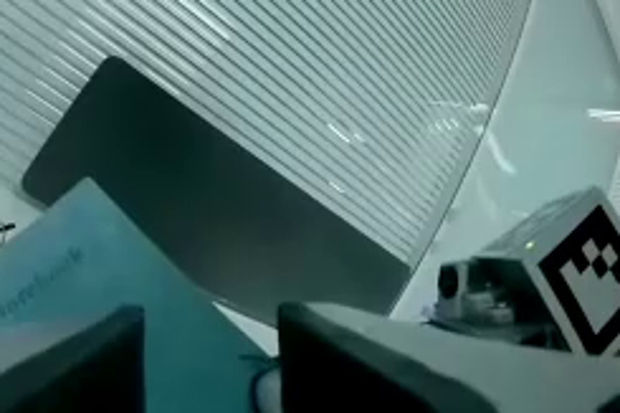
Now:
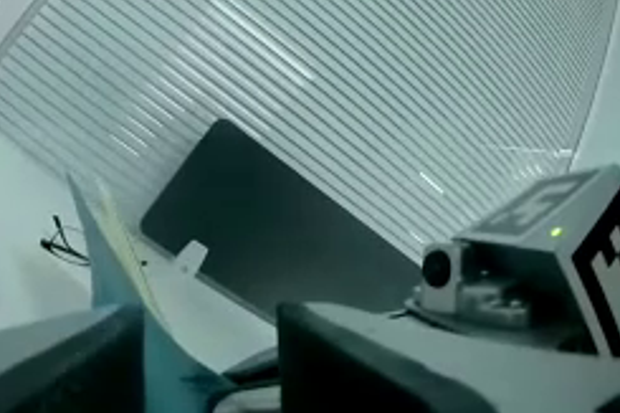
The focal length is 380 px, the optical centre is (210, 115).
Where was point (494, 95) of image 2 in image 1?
[415, 47]
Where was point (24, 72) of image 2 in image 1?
out of view
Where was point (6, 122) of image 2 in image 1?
out of view
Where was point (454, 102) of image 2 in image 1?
[373, 52]
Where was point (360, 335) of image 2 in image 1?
on the gripper
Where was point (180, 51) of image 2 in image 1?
out of view
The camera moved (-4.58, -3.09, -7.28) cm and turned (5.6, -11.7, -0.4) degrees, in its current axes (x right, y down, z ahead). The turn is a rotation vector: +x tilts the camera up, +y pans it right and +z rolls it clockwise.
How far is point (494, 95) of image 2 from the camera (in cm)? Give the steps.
Same point in image 1: (415, 47)
Lens distortion: too large to triangulate
Depth by eye: about 77.5 cm
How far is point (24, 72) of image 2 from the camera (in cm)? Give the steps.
Same point in image 1: out of view, so can't triangulate
Depth by eye: about 63.0 cm
